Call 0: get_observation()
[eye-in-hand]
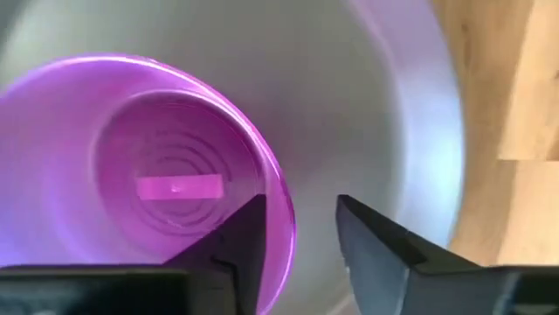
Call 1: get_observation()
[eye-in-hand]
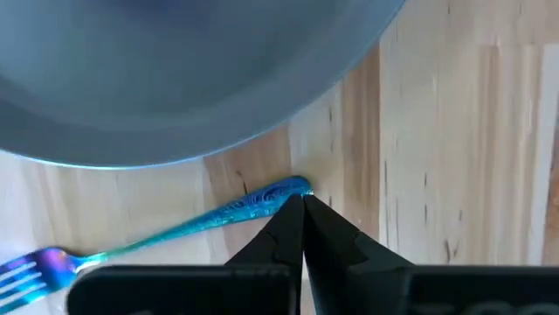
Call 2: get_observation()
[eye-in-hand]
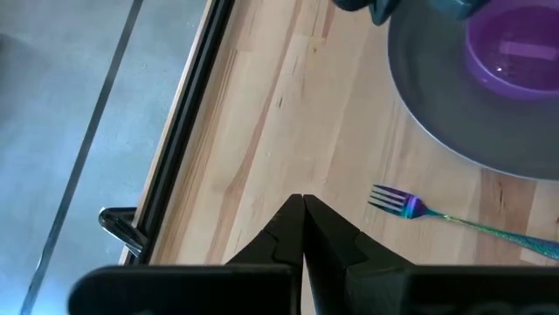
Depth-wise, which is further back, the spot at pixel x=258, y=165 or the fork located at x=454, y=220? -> spot at pixel x=258, y=165
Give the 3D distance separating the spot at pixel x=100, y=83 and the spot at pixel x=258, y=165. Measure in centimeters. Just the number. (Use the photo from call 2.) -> 170.3
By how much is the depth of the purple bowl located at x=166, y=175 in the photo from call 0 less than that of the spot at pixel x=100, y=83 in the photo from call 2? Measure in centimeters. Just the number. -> 148.2
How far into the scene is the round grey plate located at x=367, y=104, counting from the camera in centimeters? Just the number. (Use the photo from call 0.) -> 13.7
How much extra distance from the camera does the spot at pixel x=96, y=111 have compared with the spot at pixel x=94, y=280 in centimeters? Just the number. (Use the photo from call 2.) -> 155.8
